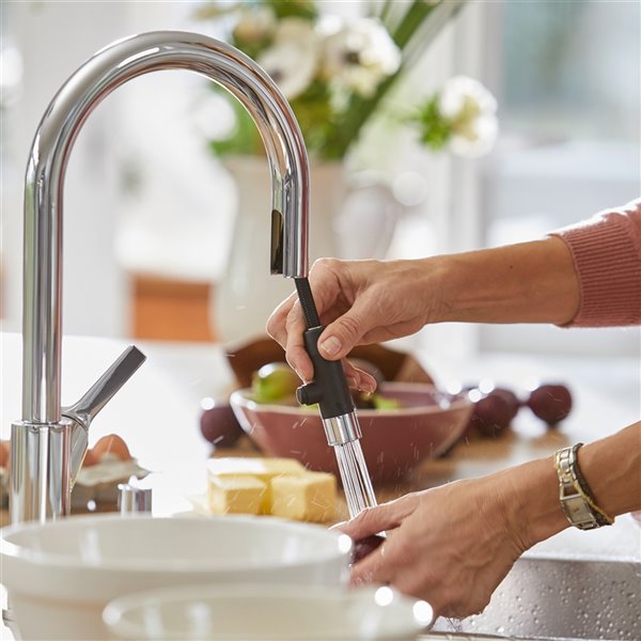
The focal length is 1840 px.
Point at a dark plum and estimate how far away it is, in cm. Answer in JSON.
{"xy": [494, 412], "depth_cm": 206.6}
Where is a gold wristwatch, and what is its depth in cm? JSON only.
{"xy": [577, 493], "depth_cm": 139.8}
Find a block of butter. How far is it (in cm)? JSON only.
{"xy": [270, 488], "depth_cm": 165.1}
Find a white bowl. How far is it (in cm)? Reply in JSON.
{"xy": [267, 613], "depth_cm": 104.4}
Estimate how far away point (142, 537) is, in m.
1.163
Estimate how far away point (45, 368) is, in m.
1.308
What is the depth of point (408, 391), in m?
2.020
